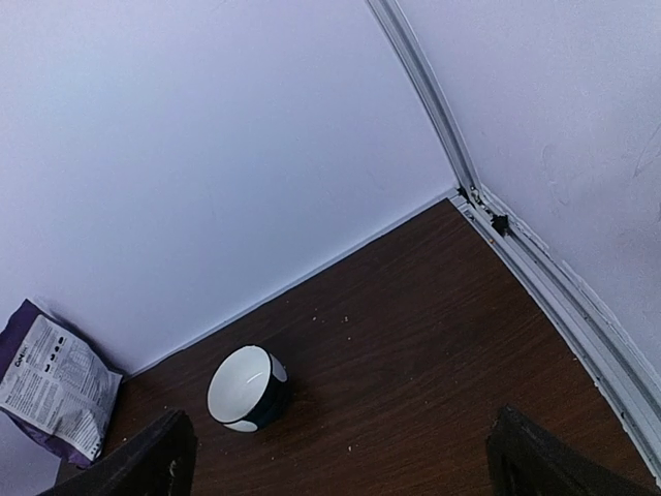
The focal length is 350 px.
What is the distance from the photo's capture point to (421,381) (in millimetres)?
348

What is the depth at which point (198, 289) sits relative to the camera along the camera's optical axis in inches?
24.46

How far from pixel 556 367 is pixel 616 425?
0.279ft

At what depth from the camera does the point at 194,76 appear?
1.406ft

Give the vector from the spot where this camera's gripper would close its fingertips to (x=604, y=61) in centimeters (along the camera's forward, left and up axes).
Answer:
(5.1, -15.6, 16.3)

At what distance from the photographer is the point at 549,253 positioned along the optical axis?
39.0 centimetres

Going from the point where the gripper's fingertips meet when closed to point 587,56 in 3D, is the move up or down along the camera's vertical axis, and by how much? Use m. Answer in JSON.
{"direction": "up", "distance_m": 0.171}

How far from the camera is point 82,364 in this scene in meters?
0.576

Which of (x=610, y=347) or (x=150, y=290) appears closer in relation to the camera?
(x=610, y=347)

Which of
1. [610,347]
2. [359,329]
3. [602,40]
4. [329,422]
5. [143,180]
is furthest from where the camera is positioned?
[143,180]

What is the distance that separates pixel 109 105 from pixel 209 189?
8.36 inches

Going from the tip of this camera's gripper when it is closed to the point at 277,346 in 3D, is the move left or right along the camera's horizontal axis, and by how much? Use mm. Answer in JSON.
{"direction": "left", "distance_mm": 90}

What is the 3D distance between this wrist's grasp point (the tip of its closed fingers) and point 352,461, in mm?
283

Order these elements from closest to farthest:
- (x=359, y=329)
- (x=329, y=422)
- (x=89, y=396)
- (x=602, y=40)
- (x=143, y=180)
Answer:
(x=602, y=40)
(x=329, y=422)
(x=359, y=329)
(x=143, y=180)
(x=89, y=396)

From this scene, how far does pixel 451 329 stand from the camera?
37.5 cm

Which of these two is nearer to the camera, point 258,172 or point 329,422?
point 329,422

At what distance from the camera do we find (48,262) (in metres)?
0.544

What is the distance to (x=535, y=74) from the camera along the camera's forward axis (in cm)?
22.3

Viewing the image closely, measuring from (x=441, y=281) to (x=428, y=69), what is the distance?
0.292m

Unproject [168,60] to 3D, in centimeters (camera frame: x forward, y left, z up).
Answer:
(40.8, 23.5, 26.1)

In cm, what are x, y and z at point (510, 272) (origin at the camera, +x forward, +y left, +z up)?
(38.1, -20.8, -3.2)

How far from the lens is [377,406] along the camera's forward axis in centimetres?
35.4

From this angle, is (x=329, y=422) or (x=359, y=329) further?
(x=359, y=329)

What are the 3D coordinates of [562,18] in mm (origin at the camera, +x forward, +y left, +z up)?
(153, -141, 141)

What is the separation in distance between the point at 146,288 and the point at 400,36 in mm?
616

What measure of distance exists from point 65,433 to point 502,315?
79.4 cm

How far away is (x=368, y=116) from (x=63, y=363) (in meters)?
0.742
